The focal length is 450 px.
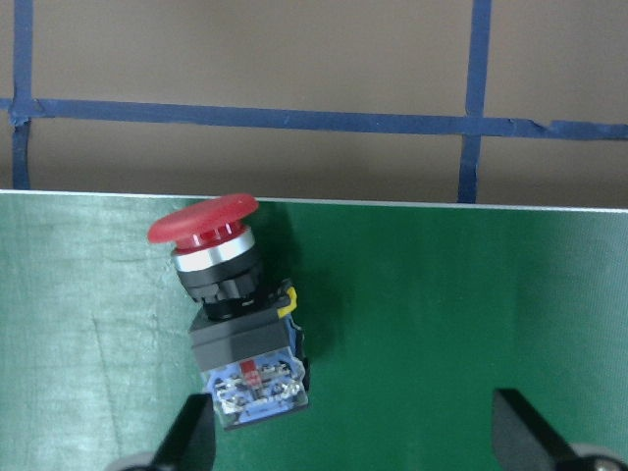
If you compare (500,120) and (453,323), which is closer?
(453,323)

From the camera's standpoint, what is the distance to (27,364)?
0.603ft

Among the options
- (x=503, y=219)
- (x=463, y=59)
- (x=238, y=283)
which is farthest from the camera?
(x=463, y=59)

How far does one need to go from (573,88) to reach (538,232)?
0.109 metres

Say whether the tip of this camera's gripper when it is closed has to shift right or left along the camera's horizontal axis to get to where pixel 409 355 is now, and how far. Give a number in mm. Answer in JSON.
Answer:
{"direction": "right", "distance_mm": 25}

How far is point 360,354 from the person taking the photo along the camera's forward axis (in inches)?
7.21

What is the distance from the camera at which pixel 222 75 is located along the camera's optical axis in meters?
0.239

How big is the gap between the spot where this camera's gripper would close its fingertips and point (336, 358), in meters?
0.026

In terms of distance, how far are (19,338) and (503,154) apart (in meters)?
0.244

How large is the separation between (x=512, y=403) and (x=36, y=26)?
28.0 centimetres

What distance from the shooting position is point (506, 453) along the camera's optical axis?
0.134 m

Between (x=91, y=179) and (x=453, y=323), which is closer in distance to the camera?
(x=453, y=323)

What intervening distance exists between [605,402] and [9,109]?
31.9 cm

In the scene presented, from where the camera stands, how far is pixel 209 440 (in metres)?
0.139

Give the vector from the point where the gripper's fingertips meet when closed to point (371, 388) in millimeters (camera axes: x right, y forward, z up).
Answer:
(10, 25, -3)

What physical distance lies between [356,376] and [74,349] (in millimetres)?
115

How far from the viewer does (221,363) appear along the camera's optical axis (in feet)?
0.513

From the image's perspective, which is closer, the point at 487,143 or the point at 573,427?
the point at 573,427

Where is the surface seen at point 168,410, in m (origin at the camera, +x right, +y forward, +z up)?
(-0.062, 0.185, -0.073)

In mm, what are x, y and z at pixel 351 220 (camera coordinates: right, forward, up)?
(13, 178, 5)

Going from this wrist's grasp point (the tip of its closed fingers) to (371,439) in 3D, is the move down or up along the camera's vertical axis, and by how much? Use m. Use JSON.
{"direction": "down", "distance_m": 0.025}

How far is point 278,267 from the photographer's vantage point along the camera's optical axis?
18.0 cm

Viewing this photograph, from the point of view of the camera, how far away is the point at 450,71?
239 mm

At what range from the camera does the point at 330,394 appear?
184mm

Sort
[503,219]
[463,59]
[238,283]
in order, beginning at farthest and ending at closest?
1. [463,59]
2. [503,219]
3. [238,283]

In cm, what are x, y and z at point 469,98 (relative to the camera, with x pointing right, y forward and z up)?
(7.9, 24.0, 7.1)

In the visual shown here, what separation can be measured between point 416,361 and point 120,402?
4.80 inches
